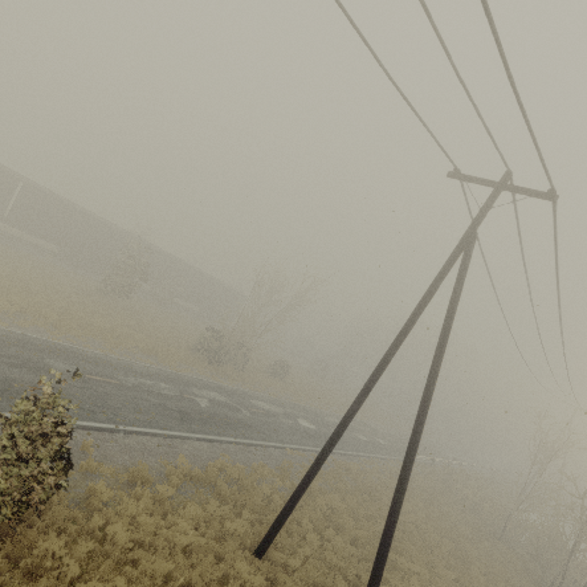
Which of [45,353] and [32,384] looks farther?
[45,353]

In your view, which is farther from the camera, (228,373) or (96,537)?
(228,373)

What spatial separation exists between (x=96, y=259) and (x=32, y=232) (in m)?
5.57

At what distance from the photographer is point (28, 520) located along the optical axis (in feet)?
28.5

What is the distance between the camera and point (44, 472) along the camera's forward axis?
24.3ft

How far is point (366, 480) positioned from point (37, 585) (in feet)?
63.9

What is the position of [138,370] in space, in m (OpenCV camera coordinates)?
(-7.77, 3.99, 21.02)

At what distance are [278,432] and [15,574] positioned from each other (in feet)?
54.5

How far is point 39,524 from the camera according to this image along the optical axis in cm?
838

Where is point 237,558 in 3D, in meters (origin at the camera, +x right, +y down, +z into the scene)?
(-1.49, 7.16, 10.63)

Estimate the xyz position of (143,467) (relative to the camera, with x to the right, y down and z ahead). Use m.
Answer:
(-4.30, 5.05, 11.71)

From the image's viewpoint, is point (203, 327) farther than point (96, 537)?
Yes

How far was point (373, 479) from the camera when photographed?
81.3ft

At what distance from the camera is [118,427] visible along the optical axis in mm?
14267

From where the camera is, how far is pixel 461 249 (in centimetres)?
1097

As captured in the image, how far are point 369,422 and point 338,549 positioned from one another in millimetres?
31999

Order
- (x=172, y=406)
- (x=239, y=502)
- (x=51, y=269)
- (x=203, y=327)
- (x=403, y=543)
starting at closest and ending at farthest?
(x=239, y=502)
(x=403, y=543)
(x=172, y=406)
(x=51, y=269)
(x=203, y=327)

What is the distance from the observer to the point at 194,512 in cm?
1128

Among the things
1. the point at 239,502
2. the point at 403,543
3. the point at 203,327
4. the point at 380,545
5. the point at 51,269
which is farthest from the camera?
the point at 203,327

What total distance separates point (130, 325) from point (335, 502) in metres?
19.0
